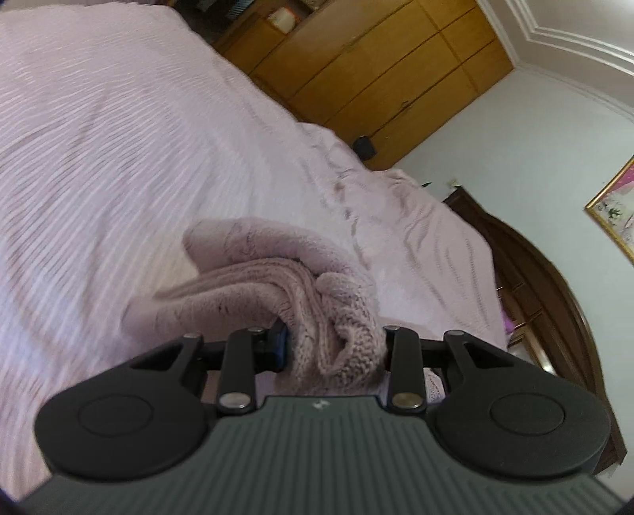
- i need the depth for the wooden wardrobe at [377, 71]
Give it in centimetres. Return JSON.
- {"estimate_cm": 228.9}
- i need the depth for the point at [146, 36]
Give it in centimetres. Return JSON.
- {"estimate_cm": 57.0}
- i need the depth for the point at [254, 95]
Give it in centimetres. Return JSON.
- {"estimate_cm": 105.3}
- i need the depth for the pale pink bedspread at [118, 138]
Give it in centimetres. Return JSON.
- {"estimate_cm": 32.8}
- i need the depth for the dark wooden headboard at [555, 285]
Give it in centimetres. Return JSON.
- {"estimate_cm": 123.6}
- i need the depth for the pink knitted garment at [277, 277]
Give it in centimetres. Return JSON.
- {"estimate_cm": 13.8}
